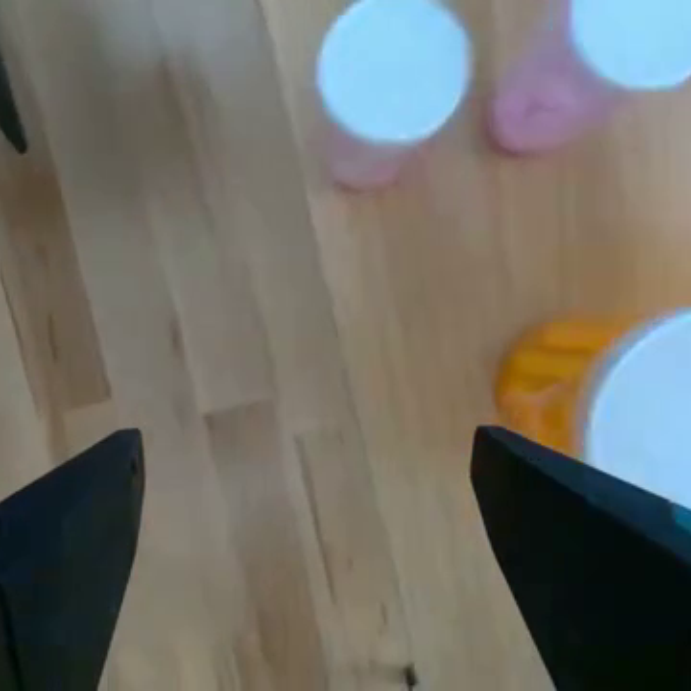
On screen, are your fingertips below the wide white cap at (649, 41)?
Yes.

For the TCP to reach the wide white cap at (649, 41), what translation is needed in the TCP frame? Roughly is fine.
Relative to the jaws and in their own frame, the wide white cap at (649, 41) is 2 inches to the right, 3 inches up and 1 inch forward.

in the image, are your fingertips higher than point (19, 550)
Yes.

